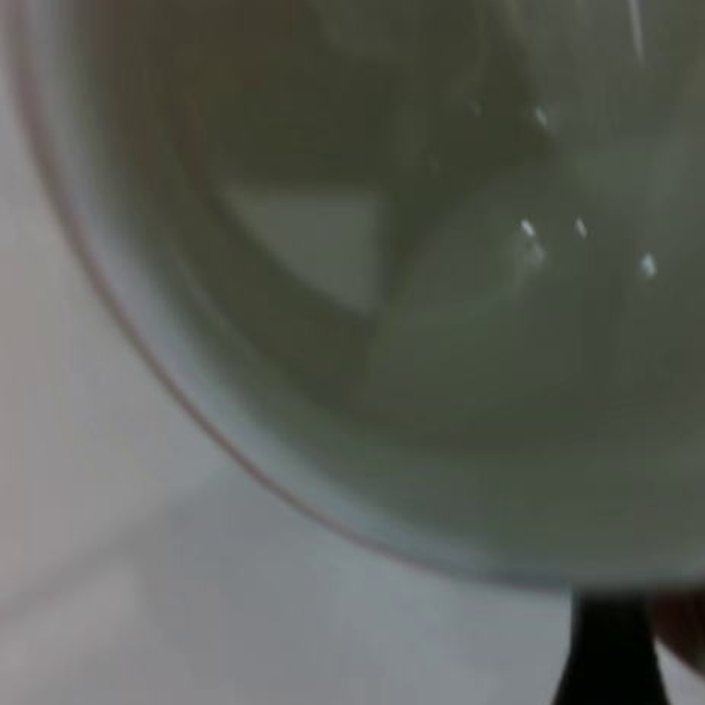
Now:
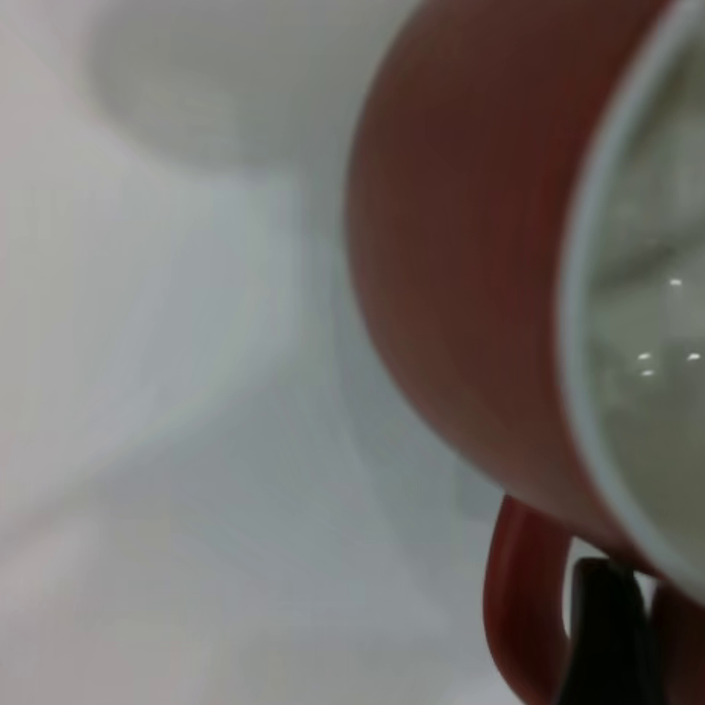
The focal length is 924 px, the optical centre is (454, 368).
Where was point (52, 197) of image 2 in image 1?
out of view
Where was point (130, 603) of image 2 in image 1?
out of view
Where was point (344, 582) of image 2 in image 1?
out of view
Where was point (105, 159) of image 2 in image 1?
out of view
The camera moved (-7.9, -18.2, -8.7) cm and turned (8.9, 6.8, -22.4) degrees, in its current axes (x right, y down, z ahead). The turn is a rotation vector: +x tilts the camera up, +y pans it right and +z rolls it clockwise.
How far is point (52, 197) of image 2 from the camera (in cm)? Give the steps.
Match in image 1: out of view, so can't triangulate
Estimated depth ~ 14.0 cm
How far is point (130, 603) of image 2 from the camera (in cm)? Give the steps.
Match in image 1: out of view, so can't triangulate
Estimated depth ~ 16.2 cm
